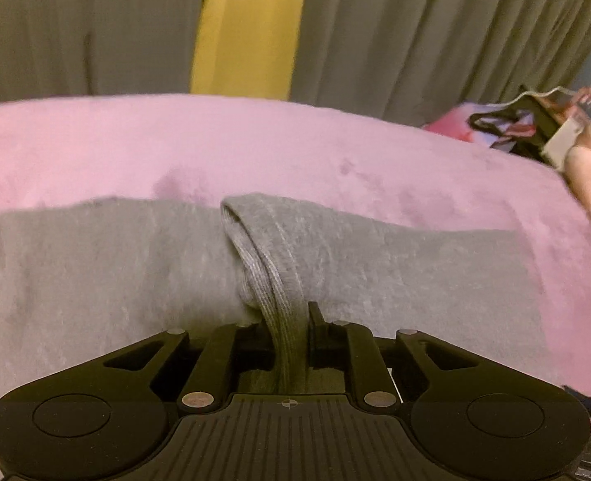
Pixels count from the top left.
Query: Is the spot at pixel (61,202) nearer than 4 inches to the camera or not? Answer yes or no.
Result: no
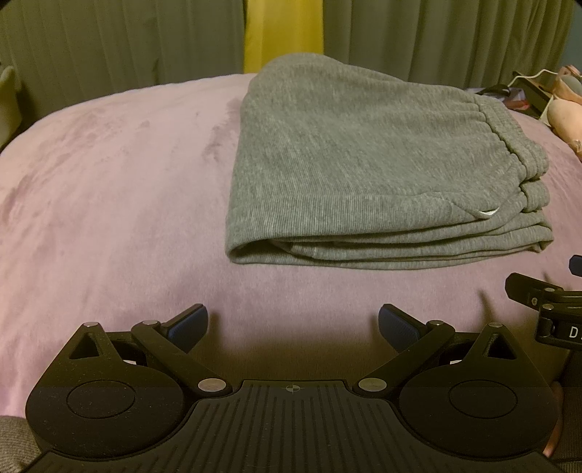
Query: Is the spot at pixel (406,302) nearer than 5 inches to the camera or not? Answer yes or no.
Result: no
